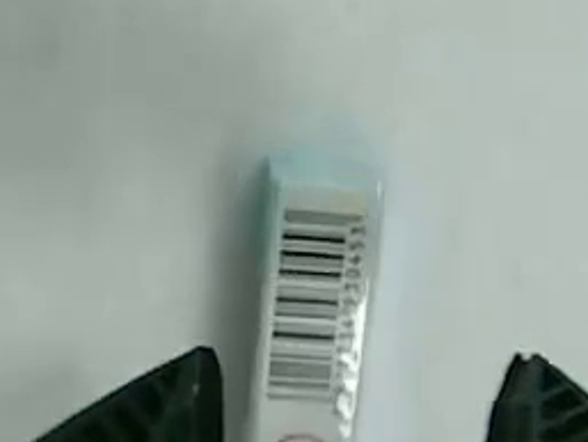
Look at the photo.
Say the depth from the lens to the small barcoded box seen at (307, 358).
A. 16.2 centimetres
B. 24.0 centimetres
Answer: A.
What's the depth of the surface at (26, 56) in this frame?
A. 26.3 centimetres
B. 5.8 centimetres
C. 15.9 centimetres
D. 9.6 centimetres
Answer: C.
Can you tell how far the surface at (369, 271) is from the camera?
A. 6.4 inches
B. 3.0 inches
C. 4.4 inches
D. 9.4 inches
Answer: A.
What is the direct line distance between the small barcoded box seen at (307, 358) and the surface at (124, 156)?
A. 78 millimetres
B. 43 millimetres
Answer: B.
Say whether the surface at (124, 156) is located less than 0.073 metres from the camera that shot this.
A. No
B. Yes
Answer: A.
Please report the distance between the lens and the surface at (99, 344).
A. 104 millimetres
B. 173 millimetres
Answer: B.
